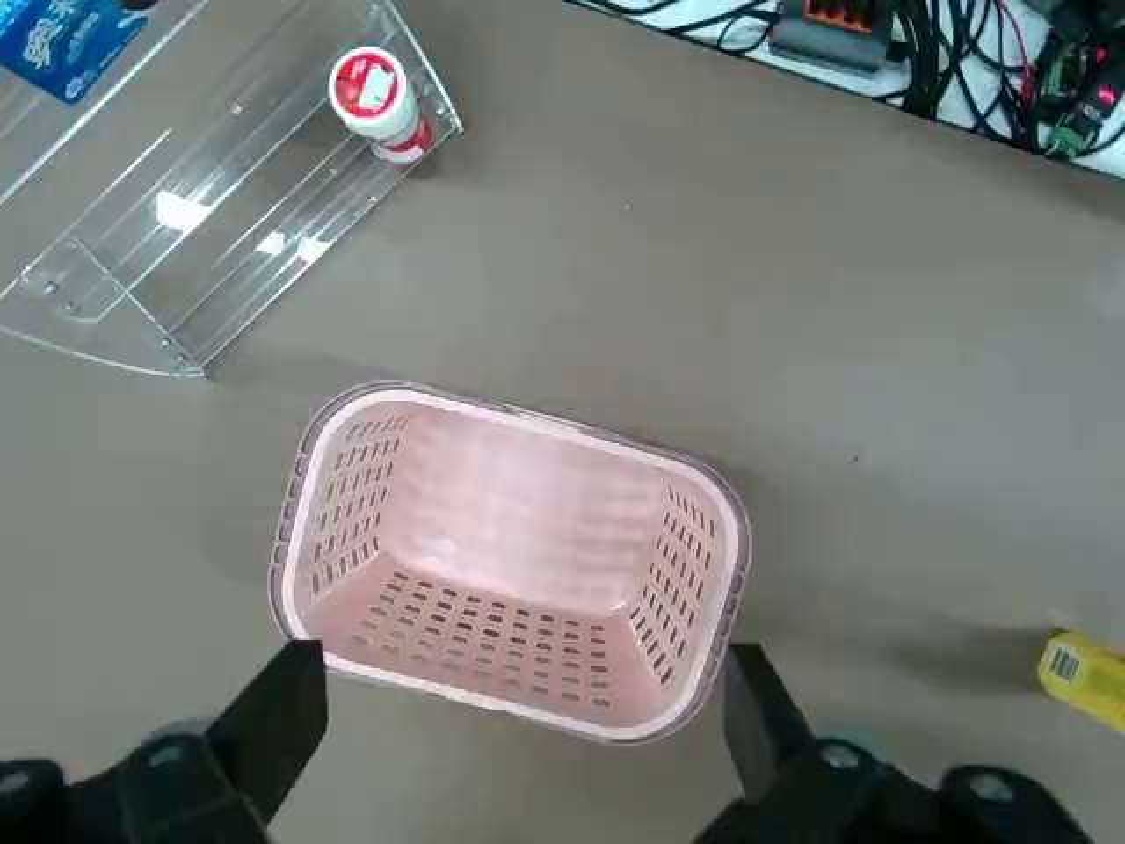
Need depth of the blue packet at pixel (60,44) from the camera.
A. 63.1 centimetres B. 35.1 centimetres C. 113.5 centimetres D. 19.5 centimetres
B
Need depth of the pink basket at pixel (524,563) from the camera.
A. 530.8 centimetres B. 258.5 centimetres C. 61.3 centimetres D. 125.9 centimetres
C
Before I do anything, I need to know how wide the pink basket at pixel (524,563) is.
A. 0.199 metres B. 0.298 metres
A
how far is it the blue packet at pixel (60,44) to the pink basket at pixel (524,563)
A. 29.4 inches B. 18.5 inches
B
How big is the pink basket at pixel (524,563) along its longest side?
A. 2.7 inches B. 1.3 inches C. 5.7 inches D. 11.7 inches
D
